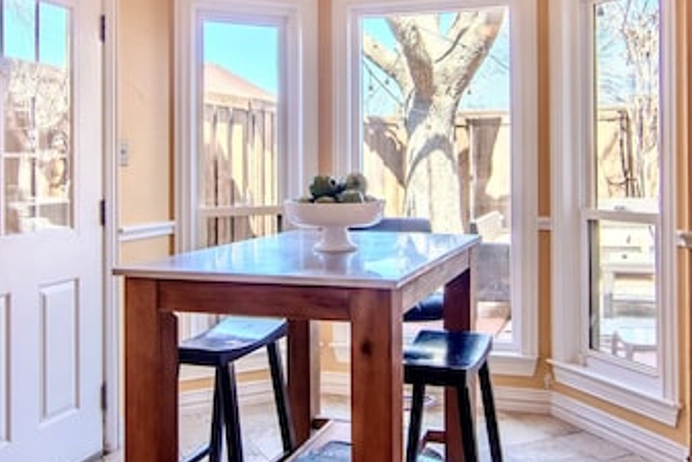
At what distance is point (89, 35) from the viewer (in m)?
3.02

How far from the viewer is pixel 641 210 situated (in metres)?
3.25

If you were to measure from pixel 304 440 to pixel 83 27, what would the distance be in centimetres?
183

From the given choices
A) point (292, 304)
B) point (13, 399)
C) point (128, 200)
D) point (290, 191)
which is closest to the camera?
point (292, 304)

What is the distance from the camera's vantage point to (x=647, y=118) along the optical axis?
3175 millimetres

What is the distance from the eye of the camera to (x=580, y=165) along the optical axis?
3.51 metres

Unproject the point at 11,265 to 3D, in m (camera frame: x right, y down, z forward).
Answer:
(-1.20, 0.12, 2.73)

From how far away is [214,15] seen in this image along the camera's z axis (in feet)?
12.2

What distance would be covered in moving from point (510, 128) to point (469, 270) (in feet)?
4.45

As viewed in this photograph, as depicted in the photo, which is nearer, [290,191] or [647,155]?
[647,155]

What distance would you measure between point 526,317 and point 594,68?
4.12ft

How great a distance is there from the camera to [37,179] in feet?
9.27

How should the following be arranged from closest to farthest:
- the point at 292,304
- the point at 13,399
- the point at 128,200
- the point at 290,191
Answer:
the point at 292,304
the point at 13,399
the point at 128,200
the point at 290,191

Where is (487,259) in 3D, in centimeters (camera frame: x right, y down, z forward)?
(73, 14, 384)

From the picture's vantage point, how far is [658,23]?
301 centimetres

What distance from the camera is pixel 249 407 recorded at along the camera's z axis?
3.85m

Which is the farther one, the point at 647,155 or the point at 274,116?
the point at 274,116

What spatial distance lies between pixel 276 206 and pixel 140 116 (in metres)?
0.89

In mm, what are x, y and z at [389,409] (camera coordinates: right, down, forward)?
(95, 384, 1662)

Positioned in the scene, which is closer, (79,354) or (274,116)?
(79,354)

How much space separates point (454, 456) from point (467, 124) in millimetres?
1783

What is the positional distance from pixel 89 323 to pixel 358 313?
187 centimetres

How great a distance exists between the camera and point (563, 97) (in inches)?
136
